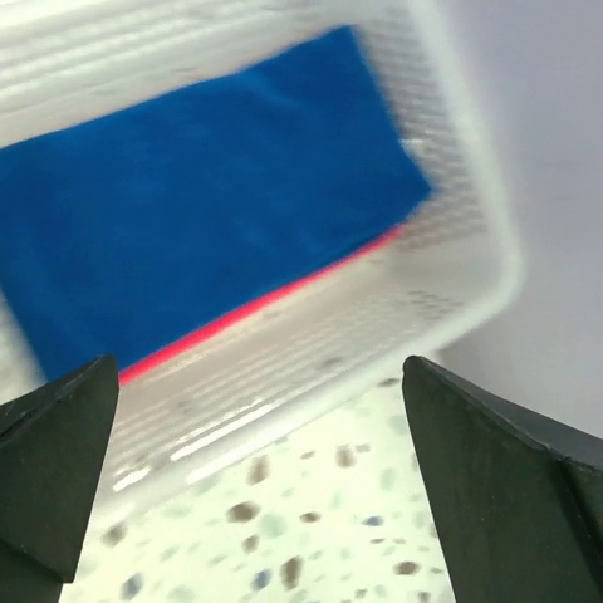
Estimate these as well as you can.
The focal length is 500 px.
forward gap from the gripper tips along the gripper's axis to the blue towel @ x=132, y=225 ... 17cm
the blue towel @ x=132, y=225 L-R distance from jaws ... Left by 8cm
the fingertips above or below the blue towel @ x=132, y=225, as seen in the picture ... Below
